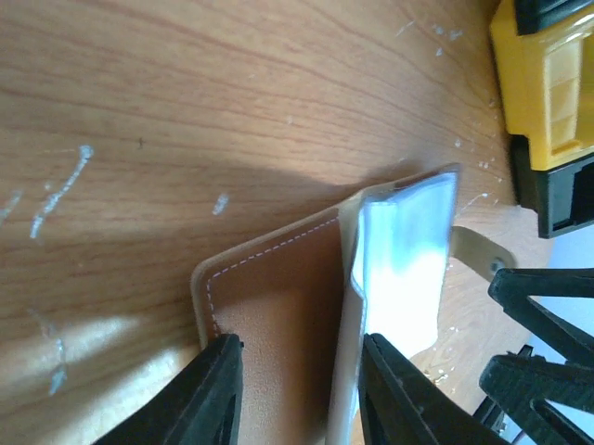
Q1. need distance the spot at (219, 120) to the spot at (278, 69)
Use mm. Tell me briefly.
A1. Approximately 25 millimeters.

Q2. Quick one: depth of the spot at (161, 144) (mm)? Tell me briefly.
A2. 83 millimeters or so.

Q3. What depth does the camera see the spot at (278, 69) at (mm)? Tell me briefly.
A3. The depth is 104 millimeters.

Q4. Camera distance of the spot at (140, 369) (mm)? Tell me briefly.
A4. Maybe 91 millimeters.

